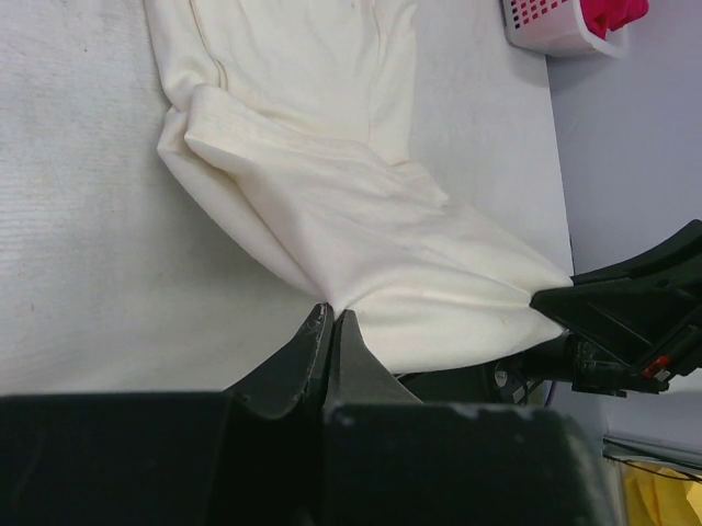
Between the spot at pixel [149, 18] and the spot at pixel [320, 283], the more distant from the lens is the spot at pixel [149, 18].
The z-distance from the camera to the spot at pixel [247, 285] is 30.2 cm.
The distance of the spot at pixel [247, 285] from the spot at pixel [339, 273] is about 14.1 cm.
